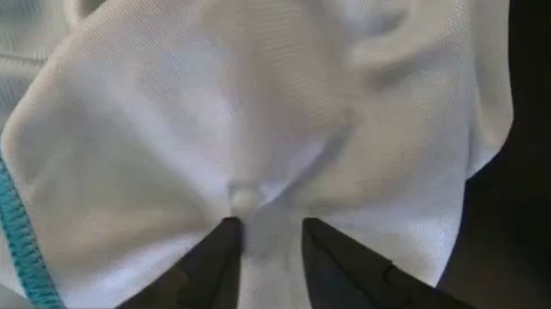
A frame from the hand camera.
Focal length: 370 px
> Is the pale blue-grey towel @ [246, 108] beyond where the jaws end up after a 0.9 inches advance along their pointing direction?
No.
